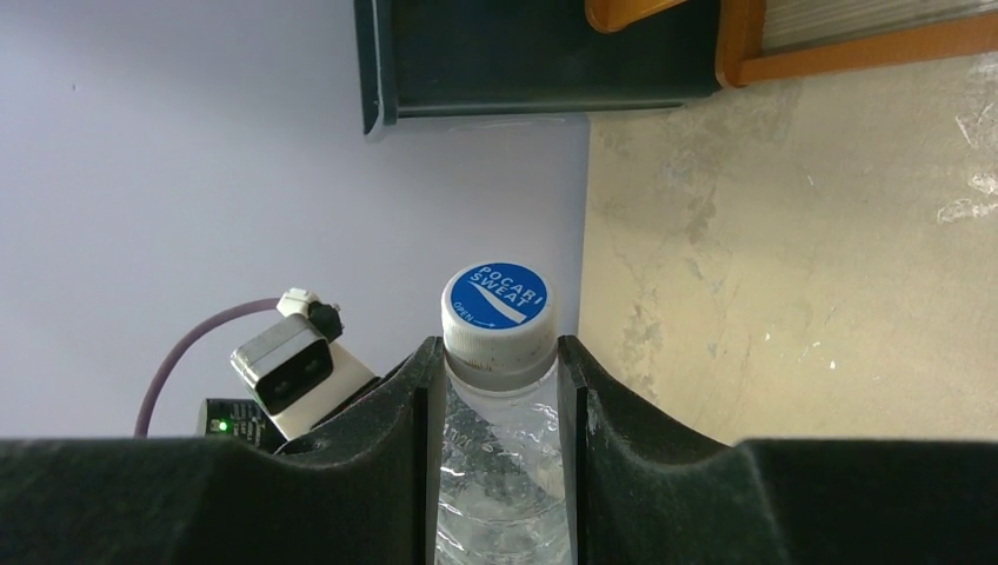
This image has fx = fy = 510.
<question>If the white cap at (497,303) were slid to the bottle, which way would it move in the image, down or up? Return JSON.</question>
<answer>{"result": "down"}</answer>
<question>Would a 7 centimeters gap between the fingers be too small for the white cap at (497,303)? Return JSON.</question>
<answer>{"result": false}</answer>
